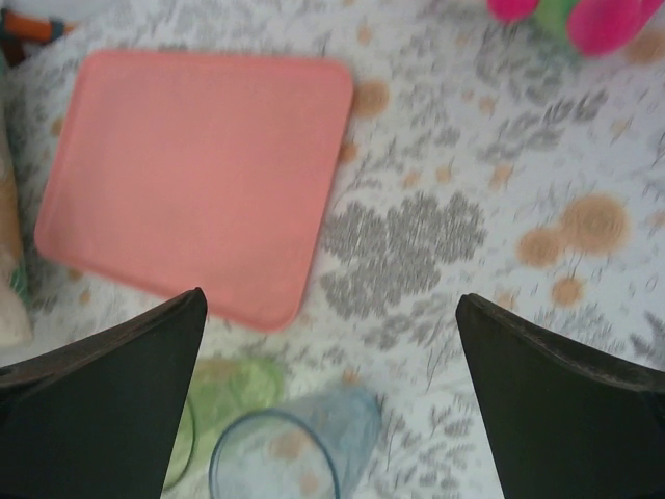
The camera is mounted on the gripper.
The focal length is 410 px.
**Question:** Is the salmon-pink rectangular tray @ (190, 181)'s pixel x-coordinate greater than half the image width?
**Answer:** No.

**Question:** If you push the pink-and-green plush toy sideways from its left side, as seen from the camera, does it move away from the gripper or toward the gripper?
**Answer:** Away from the gripper.

**Question:** Would the pink-and-green plush toy mostly fit inside a crop of the image's left half?
**Answer:** No.

